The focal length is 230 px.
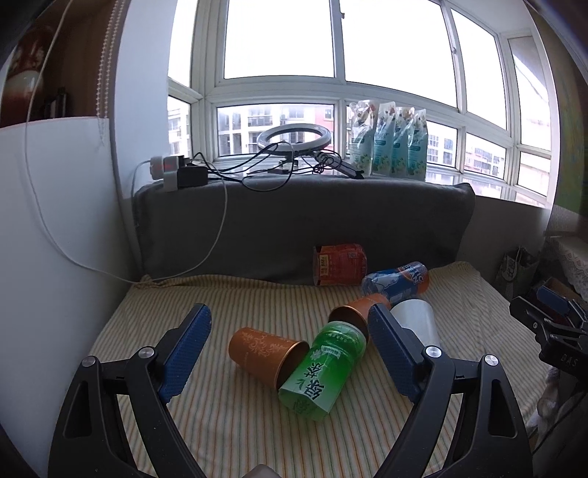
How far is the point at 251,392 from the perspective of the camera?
0.236 metres

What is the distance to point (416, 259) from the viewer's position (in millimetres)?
512

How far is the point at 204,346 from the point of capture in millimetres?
301

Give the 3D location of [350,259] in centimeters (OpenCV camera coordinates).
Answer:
(11.2, 2.7, 41.3)

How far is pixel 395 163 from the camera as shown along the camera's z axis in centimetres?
60.8

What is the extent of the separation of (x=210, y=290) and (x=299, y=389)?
295mm

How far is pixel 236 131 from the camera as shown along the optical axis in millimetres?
1103

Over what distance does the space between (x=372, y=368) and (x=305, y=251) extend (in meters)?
0.269

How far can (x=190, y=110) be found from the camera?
0.926m

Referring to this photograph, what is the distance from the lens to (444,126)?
1094 millimetres

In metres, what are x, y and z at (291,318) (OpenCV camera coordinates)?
(0.002, 0.122, 0.362)

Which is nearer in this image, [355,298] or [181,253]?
[355,298]

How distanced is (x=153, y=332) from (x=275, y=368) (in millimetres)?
239

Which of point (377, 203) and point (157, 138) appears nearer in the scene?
point (377, 203)

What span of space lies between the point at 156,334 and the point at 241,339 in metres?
0.174

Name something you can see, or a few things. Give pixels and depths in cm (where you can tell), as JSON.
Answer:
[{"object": "striped cloth", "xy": [228, 411], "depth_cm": 20.7}, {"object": "white cup", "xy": [415, 322], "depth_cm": 24.8}, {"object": "green cup", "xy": [323, 367], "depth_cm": 21.0}, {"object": "ring light", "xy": [294, 138]}, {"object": "white wall", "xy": [54, 257]}, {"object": "orange patterned cup", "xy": [266, 350], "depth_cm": 23.3}]

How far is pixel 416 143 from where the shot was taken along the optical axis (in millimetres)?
574

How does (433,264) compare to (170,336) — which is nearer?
(170,336)
